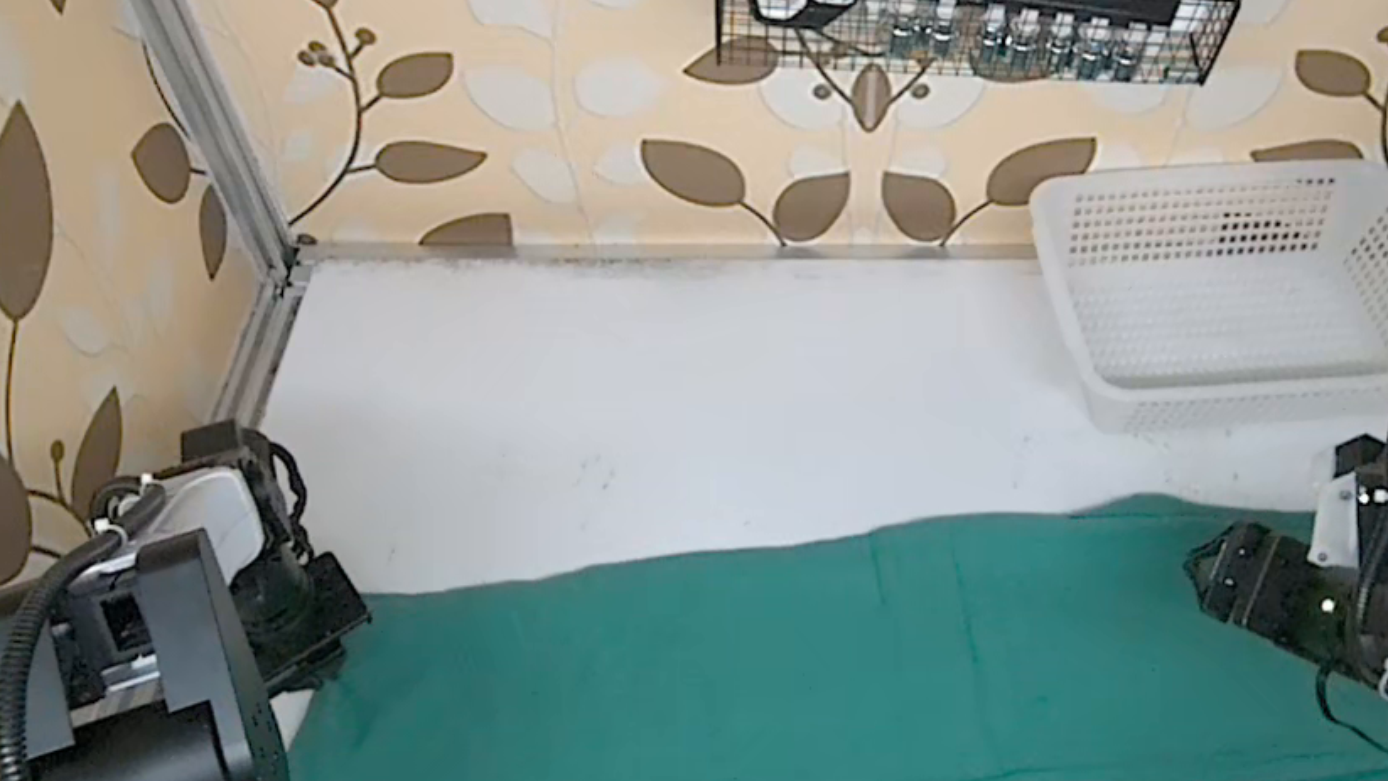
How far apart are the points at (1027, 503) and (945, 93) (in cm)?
37.6
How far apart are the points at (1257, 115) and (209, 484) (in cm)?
92.4
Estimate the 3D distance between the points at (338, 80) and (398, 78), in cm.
5.7
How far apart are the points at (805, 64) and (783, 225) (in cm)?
17.9
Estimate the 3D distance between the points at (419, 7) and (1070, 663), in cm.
75.7
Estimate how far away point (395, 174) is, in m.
1.193
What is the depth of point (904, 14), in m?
0.885
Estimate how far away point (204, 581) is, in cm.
53.0
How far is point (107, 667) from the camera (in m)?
0.540
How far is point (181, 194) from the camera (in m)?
1.115
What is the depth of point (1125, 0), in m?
0.842
